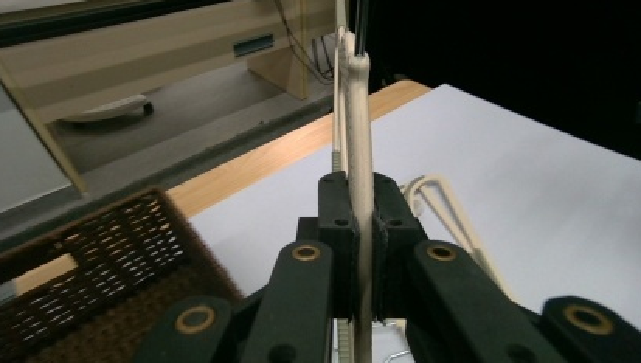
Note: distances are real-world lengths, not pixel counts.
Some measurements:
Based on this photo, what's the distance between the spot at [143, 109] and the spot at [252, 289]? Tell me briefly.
roughly 172.3 cm
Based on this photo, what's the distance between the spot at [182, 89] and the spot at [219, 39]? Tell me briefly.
roughly 68.0 cm
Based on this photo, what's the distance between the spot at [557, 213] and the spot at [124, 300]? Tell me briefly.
roughly 54.9 cm
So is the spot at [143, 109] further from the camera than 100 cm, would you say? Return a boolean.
true
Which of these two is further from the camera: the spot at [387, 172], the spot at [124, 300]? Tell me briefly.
Probably the spot at [387, 172].
